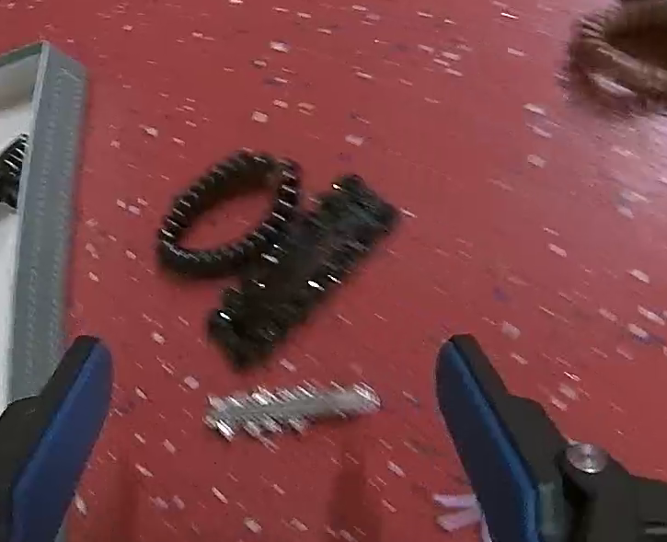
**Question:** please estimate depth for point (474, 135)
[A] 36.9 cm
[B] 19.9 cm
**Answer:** [B]

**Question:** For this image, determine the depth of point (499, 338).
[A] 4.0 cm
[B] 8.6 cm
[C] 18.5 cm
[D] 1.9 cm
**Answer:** [C]

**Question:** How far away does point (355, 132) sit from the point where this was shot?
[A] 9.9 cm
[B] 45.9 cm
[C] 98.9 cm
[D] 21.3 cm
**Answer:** [D]

